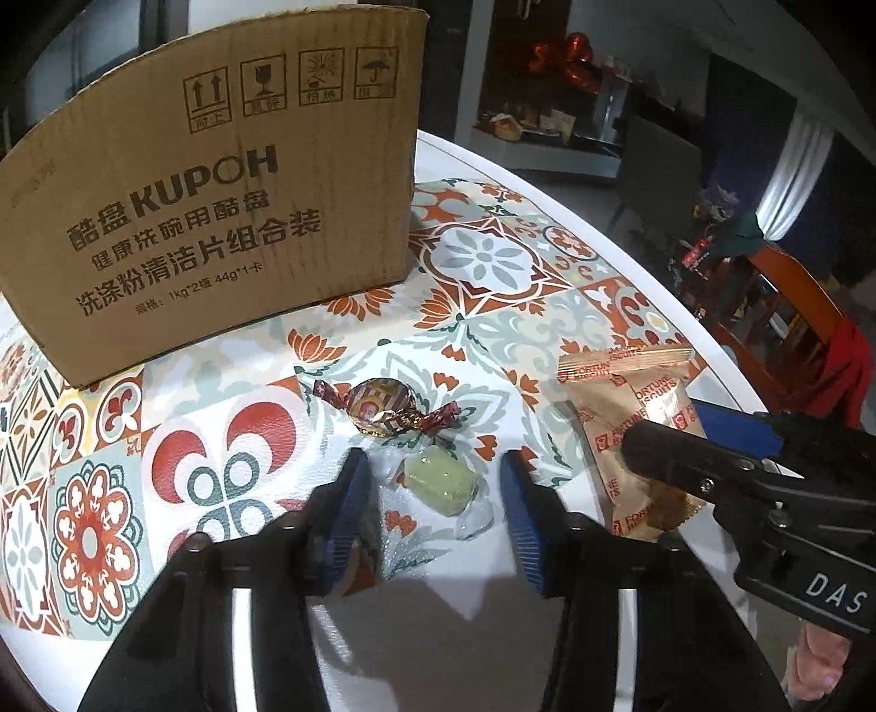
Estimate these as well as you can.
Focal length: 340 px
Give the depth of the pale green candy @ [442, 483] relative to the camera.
Around 115 mm.
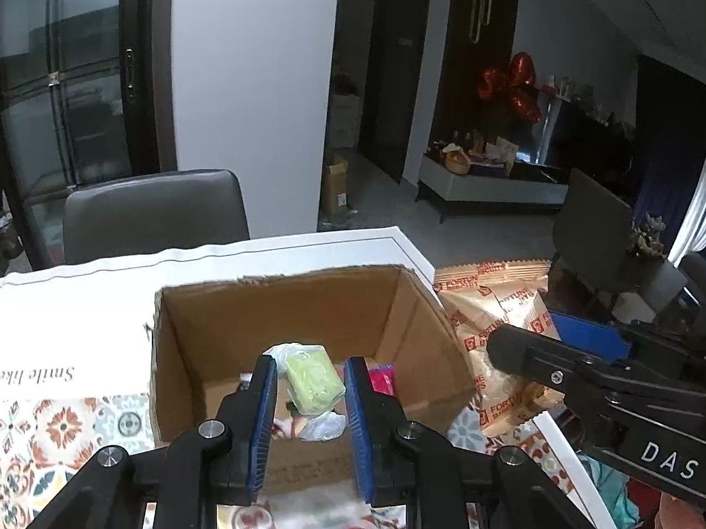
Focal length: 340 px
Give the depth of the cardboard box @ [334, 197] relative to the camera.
Around 1500 mm.
